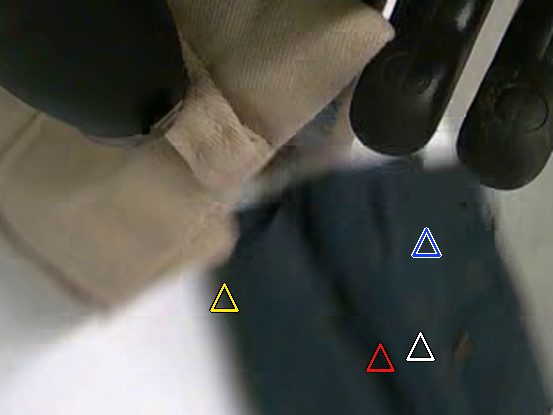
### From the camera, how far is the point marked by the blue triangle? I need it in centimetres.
39.0 cm

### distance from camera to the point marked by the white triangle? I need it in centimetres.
34.0 cm

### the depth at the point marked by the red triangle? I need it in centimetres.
31.8 cm

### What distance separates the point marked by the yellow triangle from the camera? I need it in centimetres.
32.0 cm

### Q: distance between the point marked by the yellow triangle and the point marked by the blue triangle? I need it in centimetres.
13.0 cm

